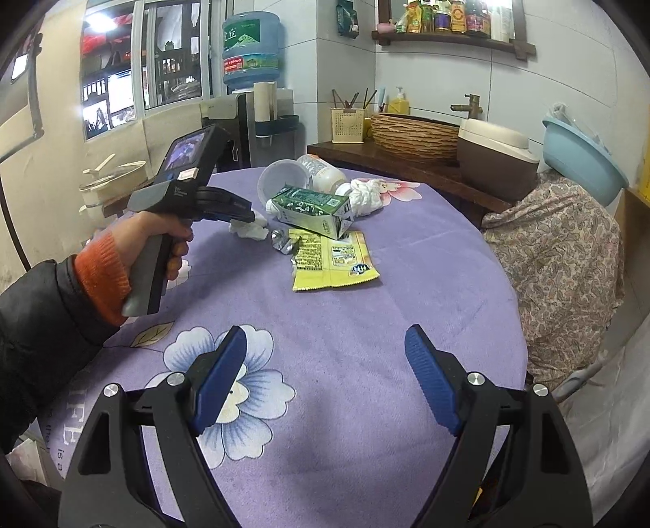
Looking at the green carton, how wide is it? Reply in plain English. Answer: Somewhere near 54 mm.
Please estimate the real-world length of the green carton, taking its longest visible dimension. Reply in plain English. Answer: Probably 116 mm.
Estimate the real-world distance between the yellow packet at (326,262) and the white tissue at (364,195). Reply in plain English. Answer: About 143 mm.
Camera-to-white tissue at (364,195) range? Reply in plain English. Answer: Roughly 374 mm.
